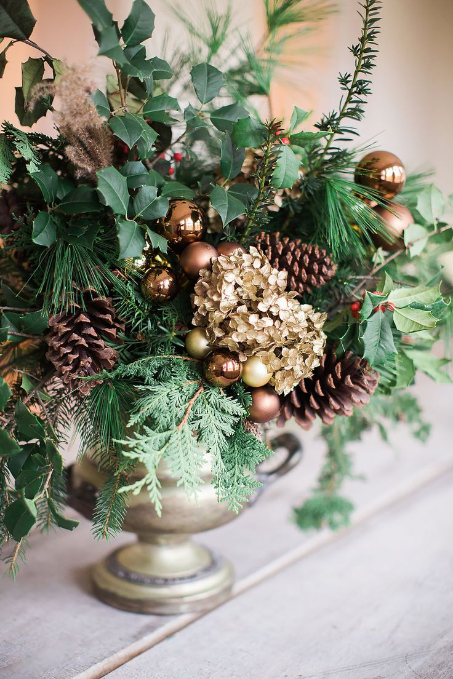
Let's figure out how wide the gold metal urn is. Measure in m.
0.281
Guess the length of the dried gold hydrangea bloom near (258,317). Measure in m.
0.142
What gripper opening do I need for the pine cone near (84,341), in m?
0.065
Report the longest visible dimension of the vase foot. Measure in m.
0.165
